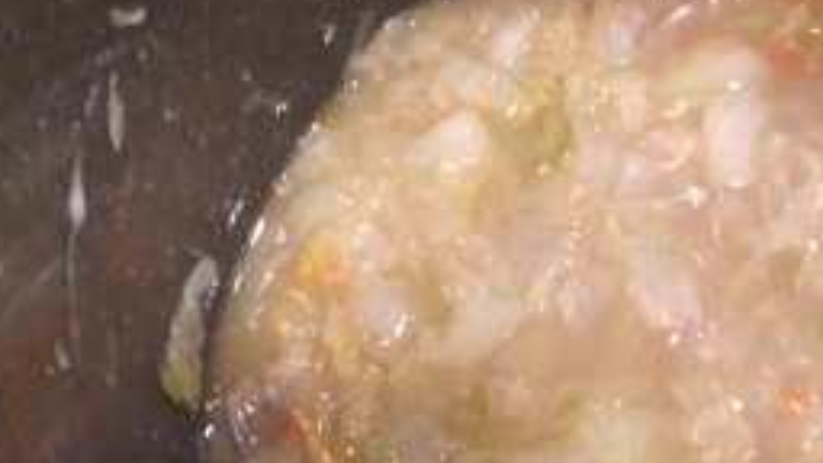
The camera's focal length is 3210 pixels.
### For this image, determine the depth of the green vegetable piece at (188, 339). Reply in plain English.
The z-distance from the camera to the green vegetable piece at (188, 339) is 57.6 cm.

